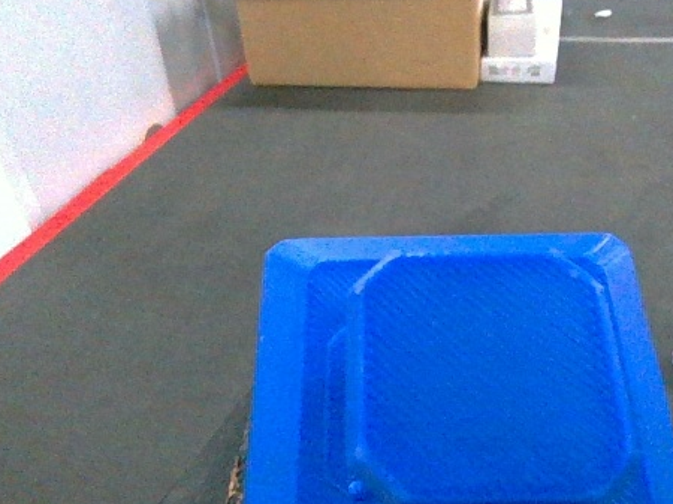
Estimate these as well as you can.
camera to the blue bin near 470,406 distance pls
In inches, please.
2.5 in
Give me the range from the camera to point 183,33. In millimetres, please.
1194 mm
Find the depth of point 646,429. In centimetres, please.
6.3 cm
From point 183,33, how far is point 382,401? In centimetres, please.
124.9 cm
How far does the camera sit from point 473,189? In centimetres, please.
81.6 cm
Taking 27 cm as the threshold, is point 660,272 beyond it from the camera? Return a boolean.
true
